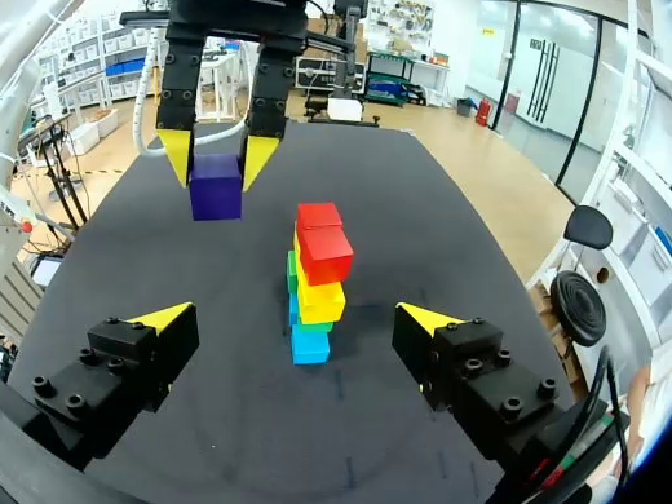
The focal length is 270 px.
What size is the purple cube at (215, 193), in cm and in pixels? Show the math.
Real size ~ 4.2 cm
Edges: (215, 154), (215, 220)
Apparent size = 220 - 154 = 66 px
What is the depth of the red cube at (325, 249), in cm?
19.8
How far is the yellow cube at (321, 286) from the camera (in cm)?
20.1
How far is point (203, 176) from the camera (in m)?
0.15
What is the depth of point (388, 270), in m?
0.33
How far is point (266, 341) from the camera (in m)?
0.24
